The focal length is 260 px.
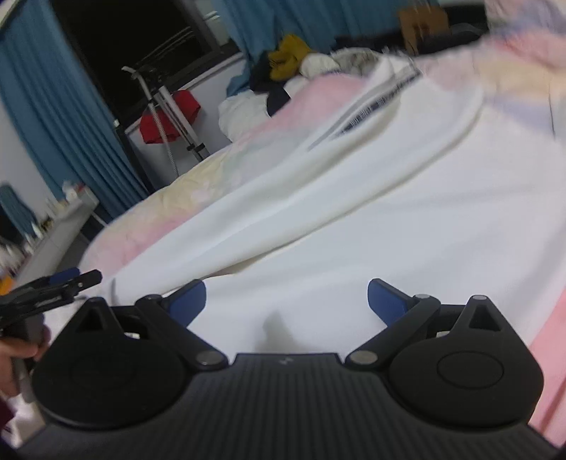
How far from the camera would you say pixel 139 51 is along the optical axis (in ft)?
4.39

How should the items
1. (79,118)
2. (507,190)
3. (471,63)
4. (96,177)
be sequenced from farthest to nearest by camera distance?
(96,177), (79,118), (471,63), (507,190)

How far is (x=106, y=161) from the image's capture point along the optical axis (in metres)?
1.52

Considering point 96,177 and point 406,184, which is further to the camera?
point 96,177

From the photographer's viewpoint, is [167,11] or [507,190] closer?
[507,190]

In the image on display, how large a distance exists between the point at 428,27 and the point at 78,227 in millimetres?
2497

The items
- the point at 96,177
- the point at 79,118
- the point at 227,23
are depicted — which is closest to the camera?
the point at 227,23

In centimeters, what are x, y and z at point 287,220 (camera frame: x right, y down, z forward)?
(-0.1, -0.3, 32.5)

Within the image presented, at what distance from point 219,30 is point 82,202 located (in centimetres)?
150.7

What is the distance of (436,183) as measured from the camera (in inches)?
11.00

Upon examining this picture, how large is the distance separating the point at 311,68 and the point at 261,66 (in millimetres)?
358

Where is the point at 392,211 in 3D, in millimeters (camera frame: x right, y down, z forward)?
(115, -12, 278)

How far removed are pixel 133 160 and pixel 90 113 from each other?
28.84 inches

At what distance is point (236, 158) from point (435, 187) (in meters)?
0.42

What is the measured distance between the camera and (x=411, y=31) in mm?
1119

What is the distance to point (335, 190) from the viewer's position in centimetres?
32.7

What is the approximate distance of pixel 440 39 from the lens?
0.74 metres

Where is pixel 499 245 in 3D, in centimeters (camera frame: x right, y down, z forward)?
(19.8, 2.1, 19.0)

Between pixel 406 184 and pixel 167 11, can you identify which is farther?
pixel 167 11

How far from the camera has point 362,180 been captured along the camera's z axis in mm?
315

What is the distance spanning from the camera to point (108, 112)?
1.39 m

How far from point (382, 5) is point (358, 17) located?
0.22m

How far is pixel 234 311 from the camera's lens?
25.9 cm
